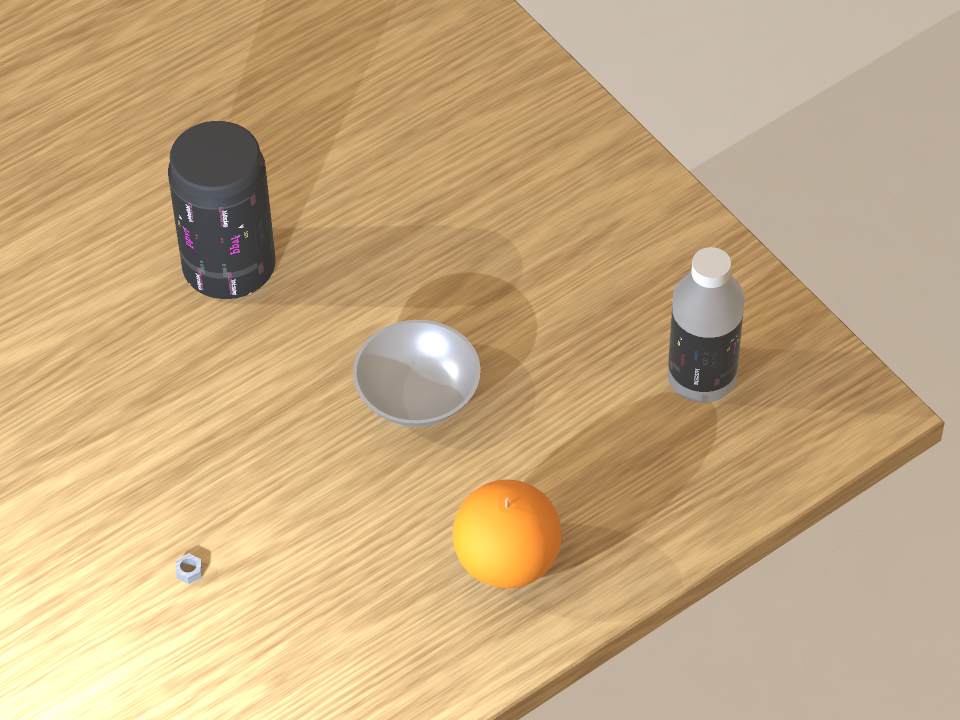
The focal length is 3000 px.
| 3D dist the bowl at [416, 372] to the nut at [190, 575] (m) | 0.26 |
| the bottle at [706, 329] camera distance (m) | 2.35 |
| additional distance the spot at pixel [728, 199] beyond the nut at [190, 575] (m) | 1.05 |
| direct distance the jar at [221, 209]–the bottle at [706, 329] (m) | 0.40 |
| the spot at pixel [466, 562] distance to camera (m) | 2.29 |
